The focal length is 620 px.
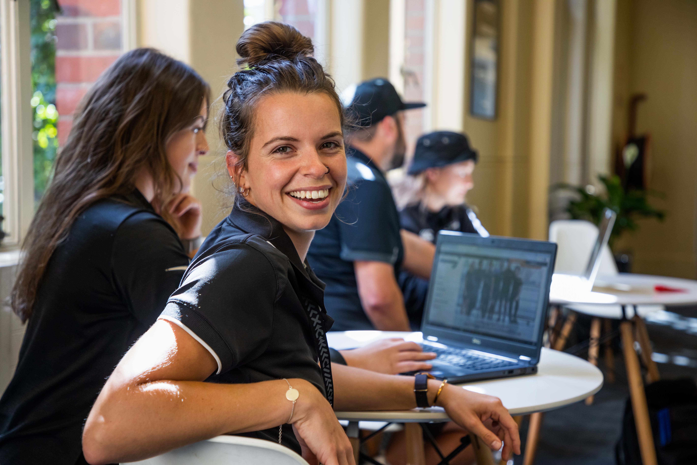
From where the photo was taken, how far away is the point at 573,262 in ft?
12.5

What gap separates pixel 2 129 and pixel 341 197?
1242 millimetres

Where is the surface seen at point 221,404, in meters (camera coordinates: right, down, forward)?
(-0.16, 0.22, 0.78)

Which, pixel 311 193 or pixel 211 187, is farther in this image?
pixel 211 187

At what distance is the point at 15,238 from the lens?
186 centimetres

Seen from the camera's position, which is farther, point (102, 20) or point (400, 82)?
point (400, 82)

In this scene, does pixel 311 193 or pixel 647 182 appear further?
pixel 647 182

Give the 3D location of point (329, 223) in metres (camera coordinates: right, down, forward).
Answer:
(-0.06, -0.03, 1.98)

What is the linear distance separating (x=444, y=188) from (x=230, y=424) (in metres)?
2.35

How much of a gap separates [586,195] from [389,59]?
2840 millimetres

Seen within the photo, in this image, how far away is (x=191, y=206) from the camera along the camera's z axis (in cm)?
167

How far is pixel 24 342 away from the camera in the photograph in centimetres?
126

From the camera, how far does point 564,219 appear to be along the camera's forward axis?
235 inches

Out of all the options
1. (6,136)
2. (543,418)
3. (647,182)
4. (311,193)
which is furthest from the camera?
(647,182)

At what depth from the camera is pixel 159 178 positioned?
1460 millimetres

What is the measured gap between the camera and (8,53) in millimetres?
1779

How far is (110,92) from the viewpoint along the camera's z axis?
144cm

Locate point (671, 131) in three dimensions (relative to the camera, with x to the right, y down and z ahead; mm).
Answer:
(4027, -1255, 7715)

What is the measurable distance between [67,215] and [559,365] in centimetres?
114

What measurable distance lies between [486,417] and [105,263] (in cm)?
78

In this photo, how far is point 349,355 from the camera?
52.6 inches

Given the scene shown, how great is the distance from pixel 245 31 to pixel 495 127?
424 centimetres

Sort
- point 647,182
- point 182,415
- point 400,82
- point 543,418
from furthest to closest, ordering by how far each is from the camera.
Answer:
1. point 647,182
2. point 400,82
3. point 543,418
4. point 182,415
